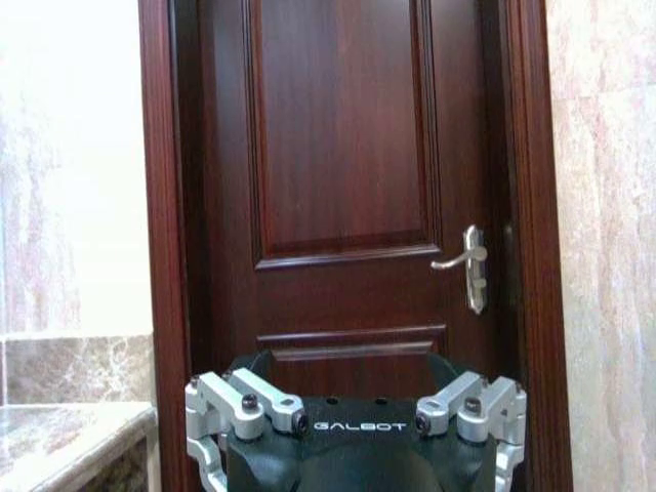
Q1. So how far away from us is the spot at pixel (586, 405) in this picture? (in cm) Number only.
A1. 59.6

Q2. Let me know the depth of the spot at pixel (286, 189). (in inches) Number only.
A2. 30.4

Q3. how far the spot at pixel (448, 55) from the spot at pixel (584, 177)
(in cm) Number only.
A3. 32.7

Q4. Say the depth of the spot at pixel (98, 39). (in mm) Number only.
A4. 762

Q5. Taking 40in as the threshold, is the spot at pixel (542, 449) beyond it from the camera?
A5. No.

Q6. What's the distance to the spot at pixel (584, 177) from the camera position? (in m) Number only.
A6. 0.607

